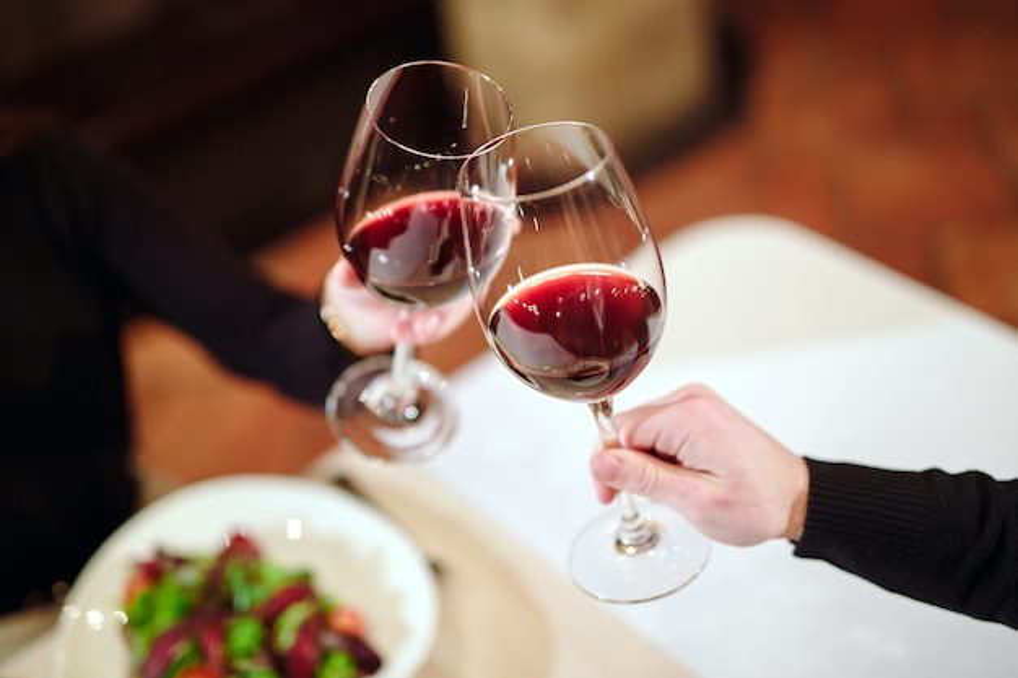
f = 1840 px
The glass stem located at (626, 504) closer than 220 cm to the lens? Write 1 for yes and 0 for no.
1

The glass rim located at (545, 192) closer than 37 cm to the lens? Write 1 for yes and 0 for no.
0

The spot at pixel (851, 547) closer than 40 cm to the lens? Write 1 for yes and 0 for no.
0

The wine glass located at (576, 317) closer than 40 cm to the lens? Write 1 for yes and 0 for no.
0

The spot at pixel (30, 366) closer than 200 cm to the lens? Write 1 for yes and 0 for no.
1

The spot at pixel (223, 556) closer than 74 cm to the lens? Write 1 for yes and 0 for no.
0

